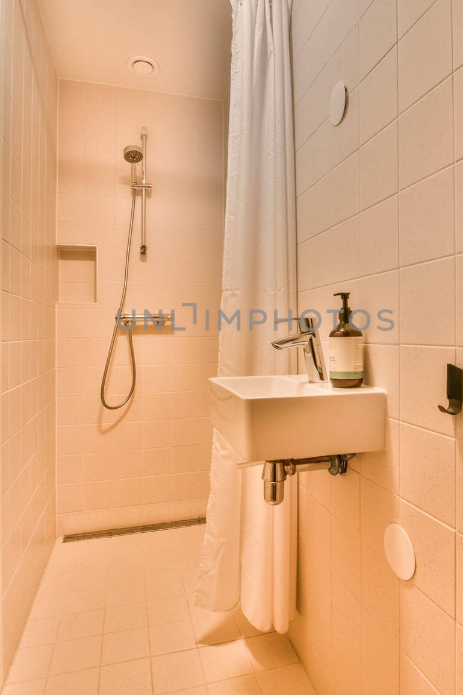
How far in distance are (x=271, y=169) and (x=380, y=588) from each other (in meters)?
1.21

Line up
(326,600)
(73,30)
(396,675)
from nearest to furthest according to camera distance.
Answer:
(396,675)
(326,600)
(73,30)

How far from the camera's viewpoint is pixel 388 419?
89 centimetres

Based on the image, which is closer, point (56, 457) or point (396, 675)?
point (396, 675)

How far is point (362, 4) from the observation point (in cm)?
92

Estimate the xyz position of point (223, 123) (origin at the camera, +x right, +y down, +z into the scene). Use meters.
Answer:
(-0.05, -1.31, 2.32)

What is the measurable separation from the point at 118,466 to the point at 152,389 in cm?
44

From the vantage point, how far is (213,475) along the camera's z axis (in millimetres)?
1456

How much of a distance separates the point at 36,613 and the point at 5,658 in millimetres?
334

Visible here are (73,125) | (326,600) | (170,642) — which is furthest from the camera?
(73,125)

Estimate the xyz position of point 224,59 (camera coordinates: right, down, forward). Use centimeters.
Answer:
(-3, -145, 196)

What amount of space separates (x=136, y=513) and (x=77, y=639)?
0.84 meters

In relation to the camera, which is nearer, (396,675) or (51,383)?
(396,675)

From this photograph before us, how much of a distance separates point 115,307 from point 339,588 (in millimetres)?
1679

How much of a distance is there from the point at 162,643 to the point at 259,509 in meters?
0.58

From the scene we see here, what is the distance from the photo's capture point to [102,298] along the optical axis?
7.31 feet

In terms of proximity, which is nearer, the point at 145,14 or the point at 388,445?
the point at 388,445

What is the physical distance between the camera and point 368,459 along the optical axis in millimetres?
964

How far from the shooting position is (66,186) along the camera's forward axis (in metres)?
2.16

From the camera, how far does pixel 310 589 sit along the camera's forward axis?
1299 millimetres

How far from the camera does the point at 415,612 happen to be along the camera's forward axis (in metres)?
0.80

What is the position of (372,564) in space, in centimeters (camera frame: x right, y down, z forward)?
(32, 48, 95)

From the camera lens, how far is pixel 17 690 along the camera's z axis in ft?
4.28
